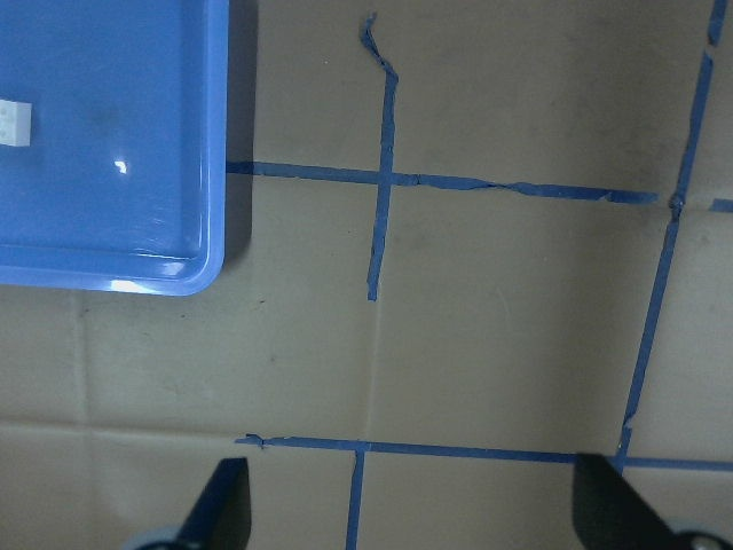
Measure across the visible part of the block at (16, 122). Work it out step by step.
True span ≈ 3.3 cm
Opposite edges: (16, 101), (16, 146)
Span in pixels = 146 - 101 = 45 px
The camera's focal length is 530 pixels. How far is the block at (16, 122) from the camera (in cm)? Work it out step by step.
Depth = focal length * true span / span in pixels = 530 * 3.3 / 45 = 38.9 cm
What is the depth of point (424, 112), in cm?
40.5
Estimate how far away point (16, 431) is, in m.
0.469
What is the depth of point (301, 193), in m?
0.419
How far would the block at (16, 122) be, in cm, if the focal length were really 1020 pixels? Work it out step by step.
Depth = focal length * true span / span in pixels = 1020 * 3.3 / 45 = 74.8 cm
